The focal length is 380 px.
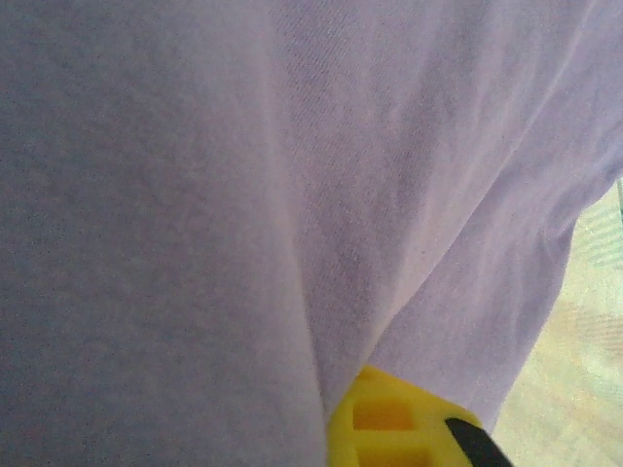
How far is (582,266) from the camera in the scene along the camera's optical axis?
272mm

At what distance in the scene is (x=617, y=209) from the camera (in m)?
0.288

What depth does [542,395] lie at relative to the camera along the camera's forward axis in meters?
0.277

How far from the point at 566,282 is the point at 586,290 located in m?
0.042

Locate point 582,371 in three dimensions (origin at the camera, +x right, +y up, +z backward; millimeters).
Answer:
(231, -114, -315)

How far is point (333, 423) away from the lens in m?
0.063

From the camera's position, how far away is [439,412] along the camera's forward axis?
0.065m

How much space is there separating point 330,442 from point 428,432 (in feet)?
0.051

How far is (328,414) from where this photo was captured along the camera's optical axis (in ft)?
0.213

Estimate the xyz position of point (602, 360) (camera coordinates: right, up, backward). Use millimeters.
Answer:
(265, -113, -339)

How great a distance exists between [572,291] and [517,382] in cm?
8.0

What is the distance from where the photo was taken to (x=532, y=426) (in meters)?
0.278

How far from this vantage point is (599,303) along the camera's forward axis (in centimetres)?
30.6

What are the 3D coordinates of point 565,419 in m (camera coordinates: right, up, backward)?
(0.216, -0.154, -0.315)

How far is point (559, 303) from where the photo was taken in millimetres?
261
